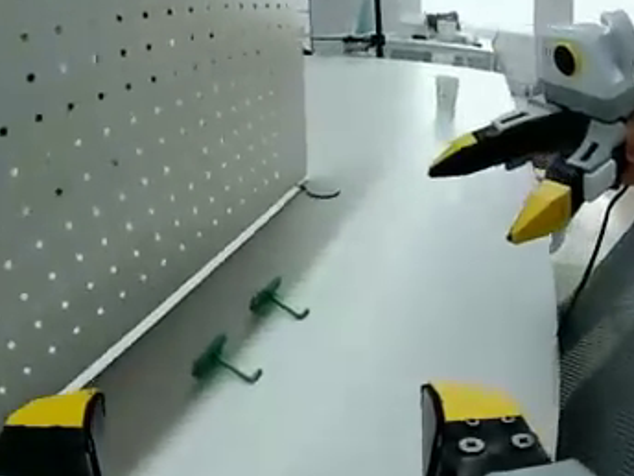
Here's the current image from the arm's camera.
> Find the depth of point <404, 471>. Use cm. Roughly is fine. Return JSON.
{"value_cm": 22}
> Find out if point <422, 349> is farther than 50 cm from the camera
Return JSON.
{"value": false}
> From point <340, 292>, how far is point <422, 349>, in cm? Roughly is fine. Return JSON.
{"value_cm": 10}
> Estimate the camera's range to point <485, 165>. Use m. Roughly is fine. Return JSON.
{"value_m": 0.29}
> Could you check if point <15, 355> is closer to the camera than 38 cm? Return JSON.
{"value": true}
